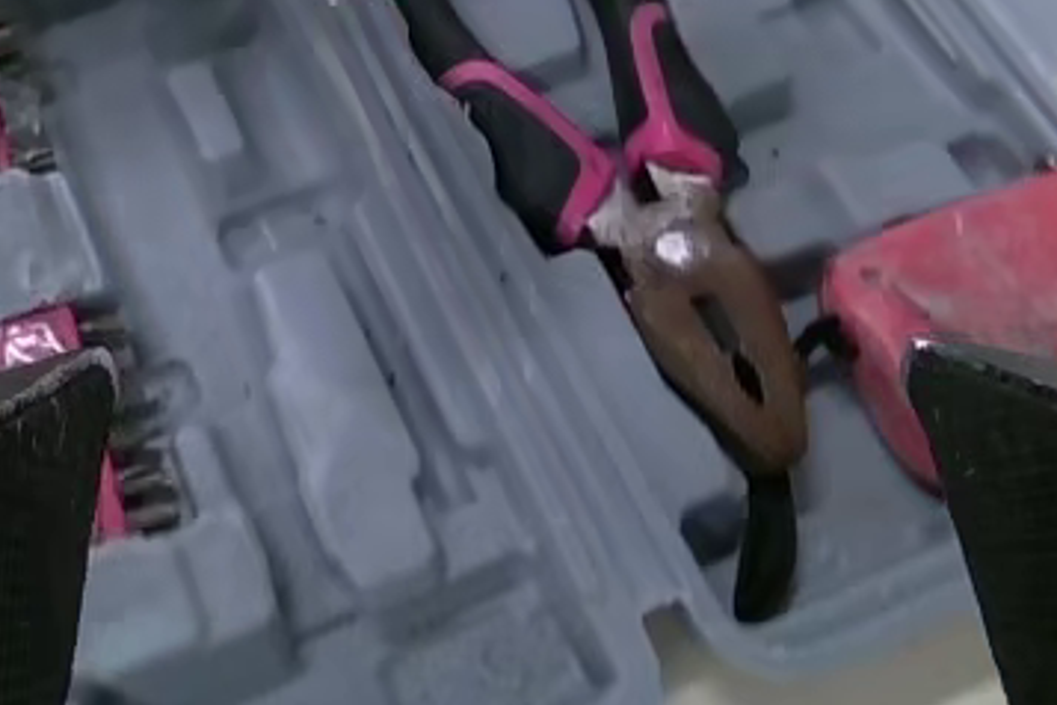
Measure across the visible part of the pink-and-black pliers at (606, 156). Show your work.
Real size: about 4.7 cm
Endpoints: (512, 206), (717, 99)
Size in the image = sqrt((717 - 512)^2 + (206 - 99)^2) = 231 px
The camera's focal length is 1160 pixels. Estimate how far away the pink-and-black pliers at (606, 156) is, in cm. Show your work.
Distance = focal length * real size / size in the image = 1160 * 4.7 / 231 = 23.6 cm
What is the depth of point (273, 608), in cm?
18.7
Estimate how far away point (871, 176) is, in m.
0.232
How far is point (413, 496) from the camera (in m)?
0.201
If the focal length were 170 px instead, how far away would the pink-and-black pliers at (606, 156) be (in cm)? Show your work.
Distance = focal length * real size / size in the image = 170 * 4.7 / 231 = 3.5 cm
